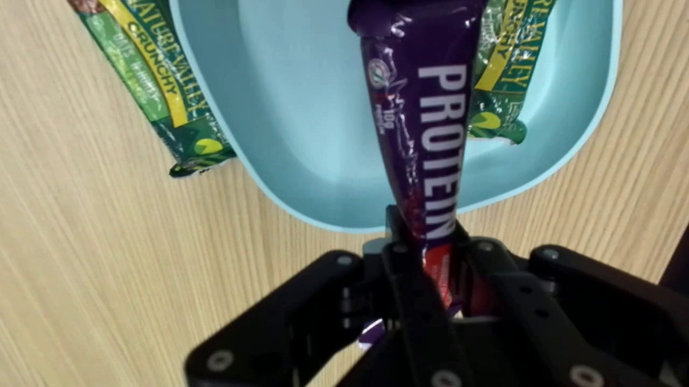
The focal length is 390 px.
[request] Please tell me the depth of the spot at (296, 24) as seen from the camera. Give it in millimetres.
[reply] 200
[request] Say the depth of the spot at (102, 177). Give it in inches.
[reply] 9.9
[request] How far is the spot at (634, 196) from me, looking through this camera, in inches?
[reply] 9.7
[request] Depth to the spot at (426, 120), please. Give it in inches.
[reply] 4.2
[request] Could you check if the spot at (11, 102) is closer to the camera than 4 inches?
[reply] no
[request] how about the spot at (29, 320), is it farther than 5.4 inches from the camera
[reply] yes
